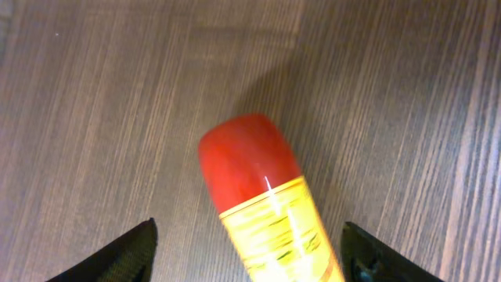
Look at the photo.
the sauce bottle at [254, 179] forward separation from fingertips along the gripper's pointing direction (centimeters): 4.7
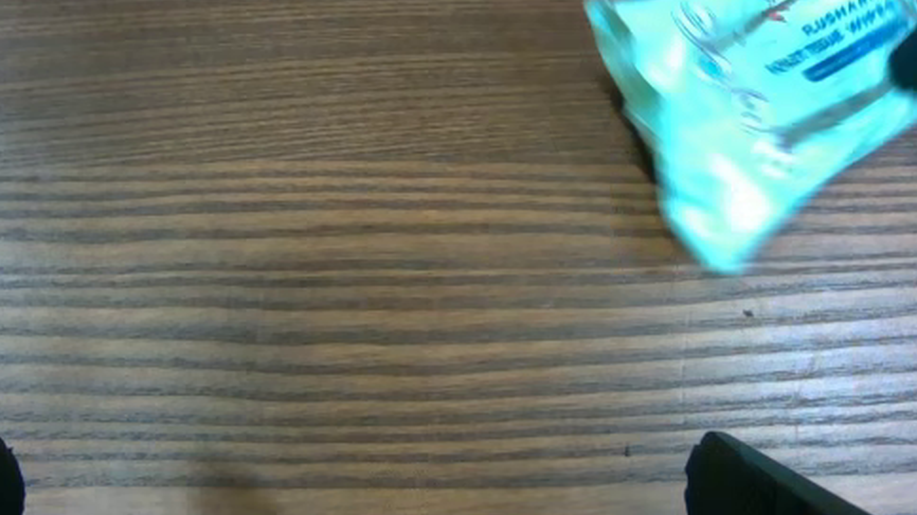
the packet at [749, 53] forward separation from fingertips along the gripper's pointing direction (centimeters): 11.7
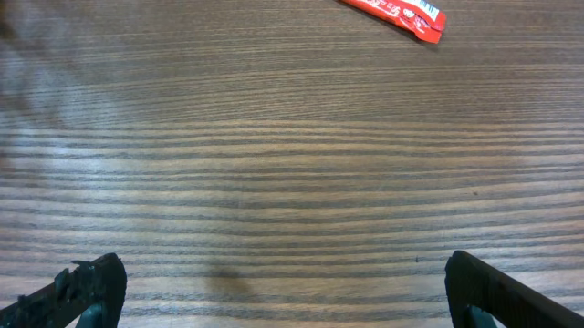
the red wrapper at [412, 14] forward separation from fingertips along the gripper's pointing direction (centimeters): 16.0
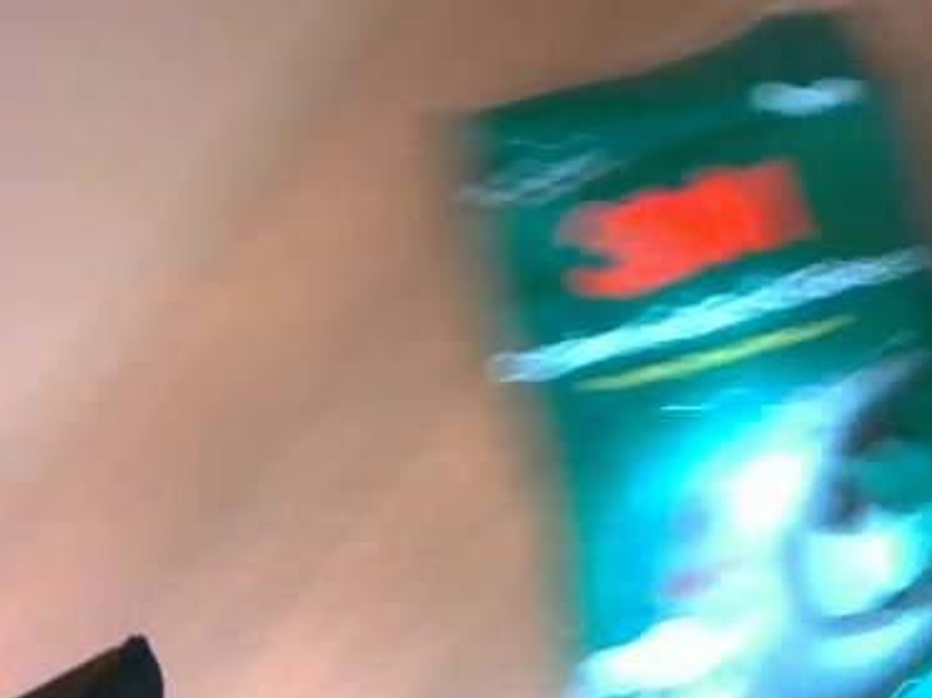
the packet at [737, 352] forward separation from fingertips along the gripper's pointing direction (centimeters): 15.0
